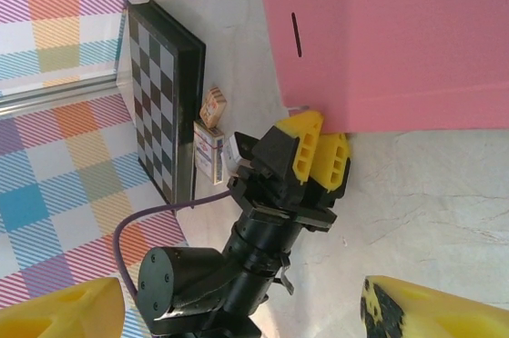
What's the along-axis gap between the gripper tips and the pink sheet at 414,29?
184 millimetres
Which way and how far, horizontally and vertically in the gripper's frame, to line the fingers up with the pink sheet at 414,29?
right by 118 millimetres, up by 46 millimetres
